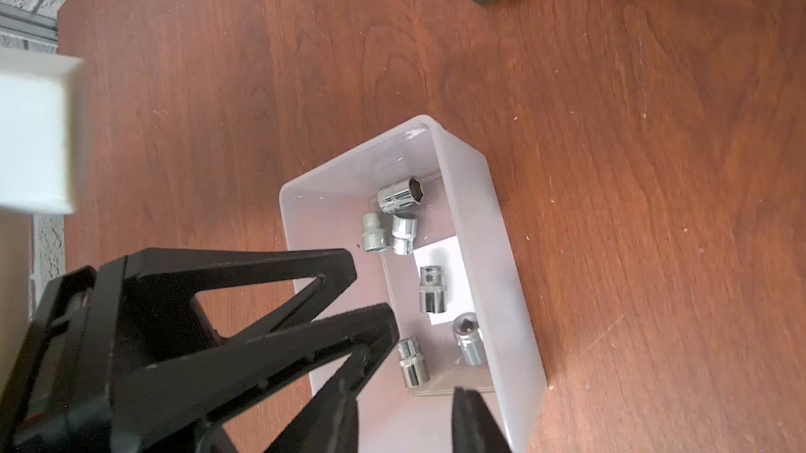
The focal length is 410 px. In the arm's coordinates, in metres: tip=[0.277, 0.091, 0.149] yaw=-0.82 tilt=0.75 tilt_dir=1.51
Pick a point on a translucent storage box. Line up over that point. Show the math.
Translucent storage box: pixel (325, 201)
Spot straight below the gripper: (557, 302)
Gap right in the picture ≈ -0.131 m
Gap up in the picture ≈ 0.050 m
Picture right, in the arm's axes = (cos(yaw), sin(yaw)) = (cos(-0.82), sin(-0.82)) = (0.682, -0.731)
Picture up, in the arm's axes = (-sin(yaw), cos(yaw)) = (0.731, 0.682)
Move = gap right × picture right + gap up × picture up = -0.131 × (0.682, -0.731) + 0.050 × (0.731, 0.682) = (-0.053, 0.130) m
Target = tip + move = (0.277, 0.091) + (-0.053, 0.130) = (0.224, 0.221) m
Distance to move = √((-0.053)² + 0.130²) = 0.140 m
Lined up before moving (within 0.02 m)? 0.140 ≥ 0.02, so no
